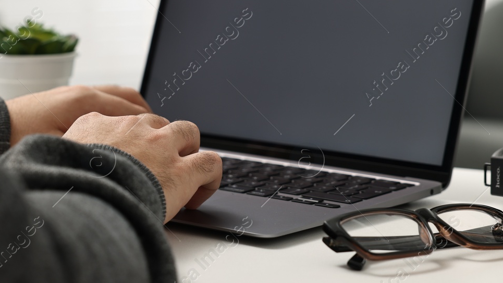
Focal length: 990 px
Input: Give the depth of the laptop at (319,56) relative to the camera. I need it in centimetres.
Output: 81.1 centimetres
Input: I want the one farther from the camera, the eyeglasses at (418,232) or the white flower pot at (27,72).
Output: The white flower pot
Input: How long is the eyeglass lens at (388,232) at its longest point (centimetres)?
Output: 5.8 centimetres
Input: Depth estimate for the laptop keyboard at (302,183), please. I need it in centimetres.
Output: 72.8 centimetres
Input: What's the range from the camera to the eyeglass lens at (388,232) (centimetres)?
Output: 64.0 centimetres
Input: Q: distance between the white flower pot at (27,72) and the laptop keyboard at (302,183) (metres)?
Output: 0.331 metres
